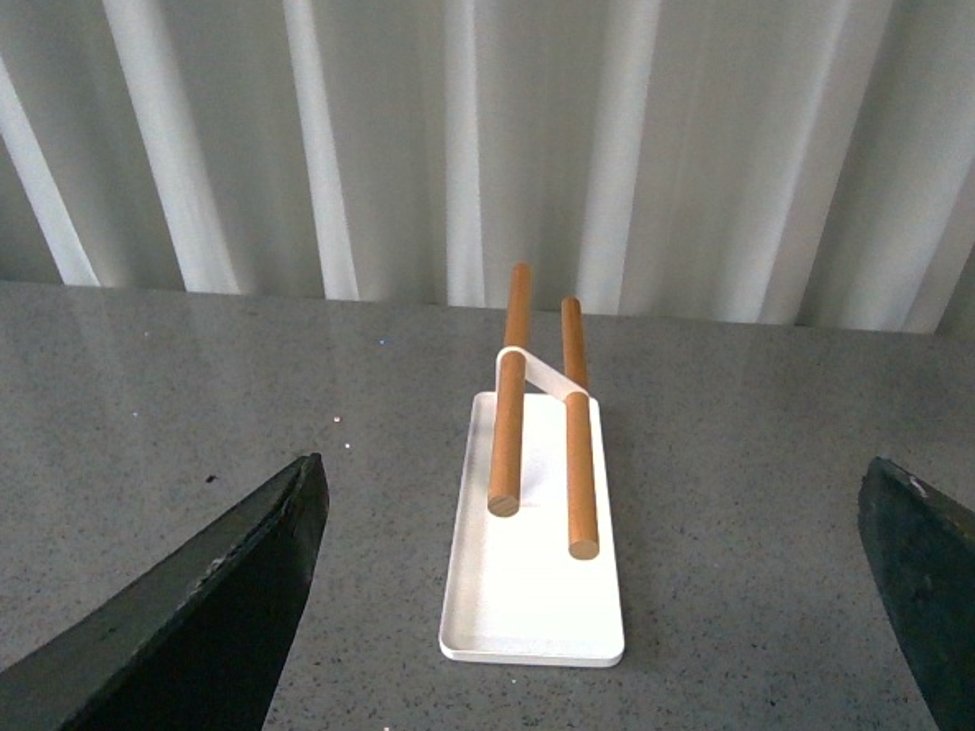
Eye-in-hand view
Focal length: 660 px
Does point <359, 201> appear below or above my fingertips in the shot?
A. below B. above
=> B
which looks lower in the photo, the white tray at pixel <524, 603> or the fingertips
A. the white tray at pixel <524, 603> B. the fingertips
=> A
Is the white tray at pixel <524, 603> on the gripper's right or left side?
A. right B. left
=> B
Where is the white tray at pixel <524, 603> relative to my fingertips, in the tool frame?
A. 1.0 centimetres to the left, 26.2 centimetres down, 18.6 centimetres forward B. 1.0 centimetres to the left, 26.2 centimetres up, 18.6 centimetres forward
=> A
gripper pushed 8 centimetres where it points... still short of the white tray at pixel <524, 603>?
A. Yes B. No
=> A
